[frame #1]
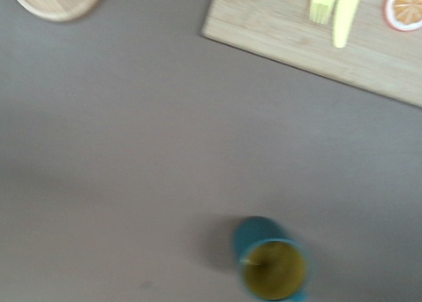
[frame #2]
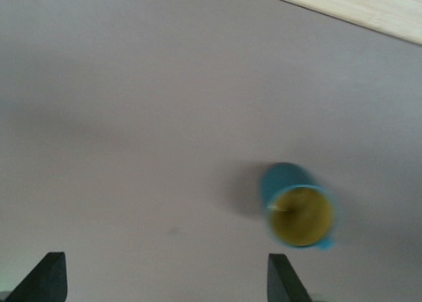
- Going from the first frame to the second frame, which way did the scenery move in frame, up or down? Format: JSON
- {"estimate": "up"}
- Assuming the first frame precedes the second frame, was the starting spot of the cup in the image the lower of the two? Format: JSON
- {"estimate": "yes"}
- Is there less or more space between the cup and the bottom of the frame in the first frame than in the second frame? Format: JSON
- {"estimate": "less"}
